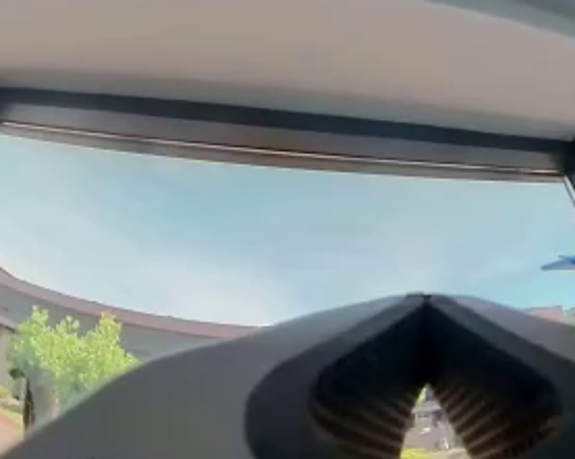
Q1. What's the range from the camera to the spot at [237, 30]? In cm, please. Return JSON.
A1. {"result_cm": 49.4}

Q2. What's the range from the camera to the spot at [202, 11]? In cm, please. Return JSON.
A2. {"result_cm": 47.2}

Q3. What's the range from the camera to the spot at [171, 94]? In cm, please. Return JSON.
A3. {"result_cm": 67.5}

